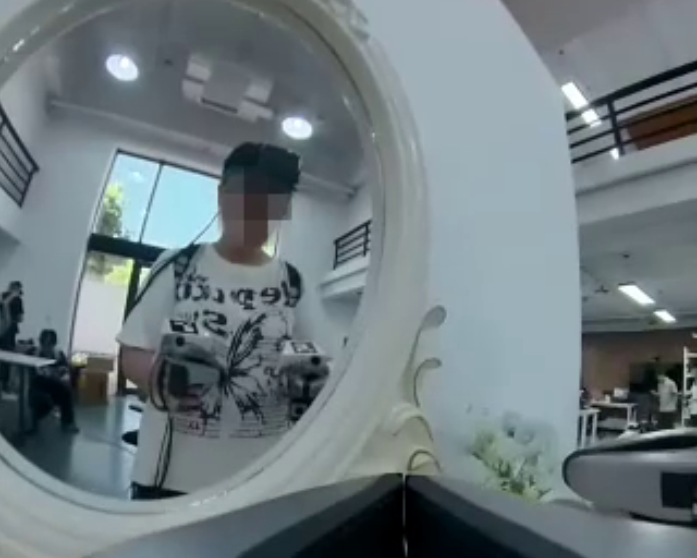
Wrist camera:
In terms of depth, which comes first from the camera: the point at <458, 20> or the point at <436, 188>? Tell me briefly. The point at <436, 188> is closer.
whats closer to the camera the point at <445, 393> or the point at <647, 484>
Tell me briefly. The point at <647, 484> is closer.
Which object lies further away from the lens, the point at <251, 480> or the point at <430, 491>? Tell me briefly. I think the point at <251, 480>.
